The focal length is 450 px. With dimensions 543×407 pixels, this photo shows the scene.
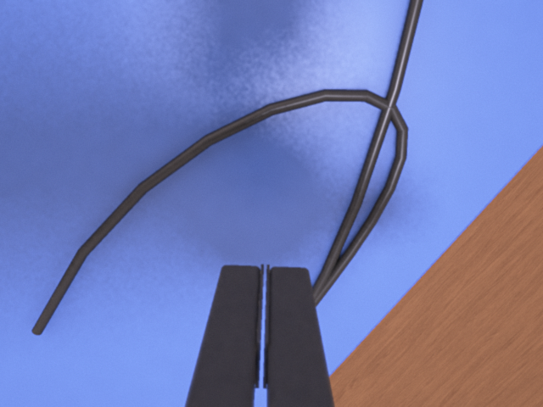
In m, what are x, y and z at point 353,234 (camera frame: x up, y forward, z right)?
(-0.012, 0.178, 0.032)

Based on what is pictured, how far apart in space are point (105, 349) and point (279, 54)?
14.1cm

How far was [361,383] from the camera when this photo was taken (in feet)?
3.748

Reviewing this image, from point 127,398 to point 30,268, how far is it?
0.073 metres

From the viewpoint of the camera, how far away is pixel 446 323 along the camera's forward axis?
108.8 cm

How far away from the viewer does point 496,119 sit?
0.539 ft

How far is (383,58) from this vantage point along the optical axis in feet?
0.512

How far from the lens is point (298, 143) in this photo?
165mm

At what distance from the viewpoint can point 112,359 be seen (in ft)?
0.639

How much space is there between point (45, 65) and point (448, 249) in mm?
1003

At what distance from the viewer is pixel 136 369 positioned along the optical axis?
197 millimetres

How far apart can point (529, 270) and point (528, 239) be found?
8.0 cm

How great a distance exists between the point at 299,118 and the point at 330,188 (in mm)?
29

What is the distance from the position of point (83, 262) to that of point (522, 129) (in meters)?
0.173

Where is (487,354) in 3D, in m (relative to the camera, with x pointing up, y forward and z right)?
(-0.376, 1.122, 0.538)

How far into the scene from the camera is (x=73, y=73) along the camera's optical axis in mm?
155

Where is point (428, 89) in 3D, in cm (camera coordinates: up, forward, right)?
(4.1, 16.0, 5.6)

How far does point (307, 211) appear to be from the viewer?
0.174m
